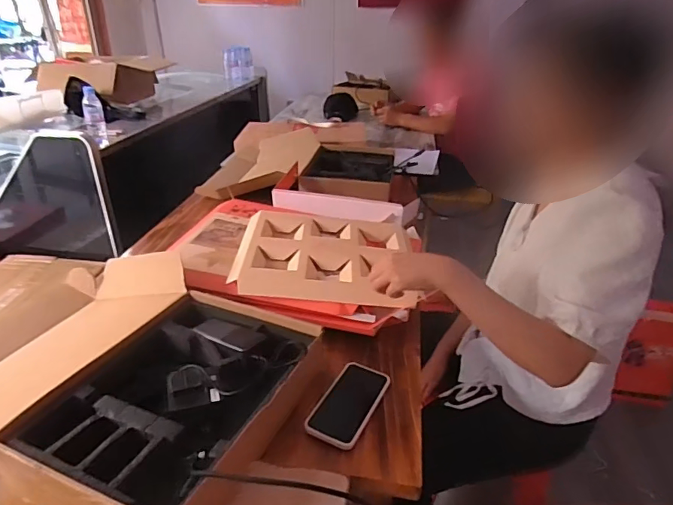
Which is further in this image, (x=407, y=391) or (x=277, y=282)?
(x=277, y=282)

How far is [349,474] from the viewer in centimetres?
62.3

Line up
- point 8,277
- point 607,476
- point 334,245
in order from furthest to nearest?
point 8,277, point 607,476, point 334,245

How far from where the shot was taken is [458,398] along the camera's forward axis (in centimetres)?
100.9

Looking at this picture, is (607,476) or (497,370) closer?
(497,370)

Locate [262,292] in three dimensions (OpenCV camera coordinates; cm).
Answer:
(-13.6, 7.4, 87.7)

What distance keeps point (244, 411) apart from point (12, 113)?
5.504ft

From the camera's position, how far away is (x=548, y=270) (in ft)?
2.541

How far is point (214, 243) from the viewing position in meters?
1.025

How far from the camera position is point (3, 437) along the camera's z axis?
557 millimetres

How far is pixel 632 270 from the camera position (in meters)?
0.700

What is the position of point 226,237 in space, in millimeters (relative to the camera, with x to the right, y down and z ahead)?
(-243, -34, 1053)

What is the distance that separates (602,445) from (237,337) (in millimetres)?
1454

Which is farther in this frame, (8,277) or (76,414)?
(8,277)

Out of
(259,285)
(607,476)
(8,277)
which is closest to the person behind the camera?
(259,285)

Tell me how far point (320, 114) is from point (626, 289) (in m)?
2.254

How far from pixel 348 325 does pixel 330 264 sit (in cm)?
16.9

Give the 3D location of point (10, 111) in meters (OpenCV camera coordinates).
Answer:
(-1.183, -0.511, 1.725)

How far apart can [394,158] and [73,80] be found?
1.403m

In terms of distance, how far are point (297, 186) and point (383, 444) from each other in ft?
2.907

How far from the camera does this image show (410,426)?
697mm

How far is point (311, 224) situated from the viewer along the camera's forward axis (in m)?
1.108

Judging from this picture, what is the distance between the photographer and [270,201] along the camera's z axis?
51.17 inches
